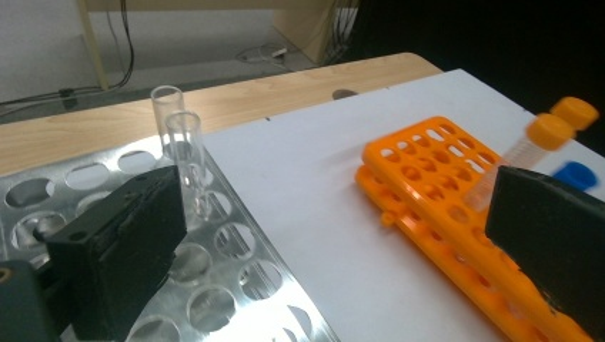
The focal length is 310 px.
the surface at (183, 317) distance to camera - 0.121 m
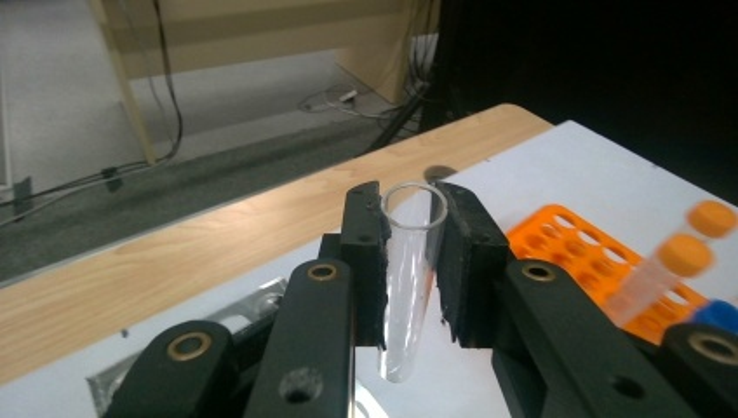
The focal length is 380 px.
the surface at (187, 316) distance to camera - 0.273 m
